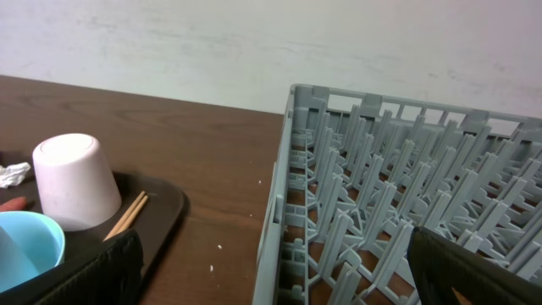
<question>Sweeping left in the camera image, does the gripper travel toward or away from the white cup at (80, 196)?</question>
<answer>toward</answer>
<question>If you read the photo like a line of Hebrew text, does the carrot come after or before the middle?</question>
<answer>after</answer>
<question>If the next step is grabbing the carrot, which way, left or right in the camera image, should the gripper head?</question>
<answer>left</answer>
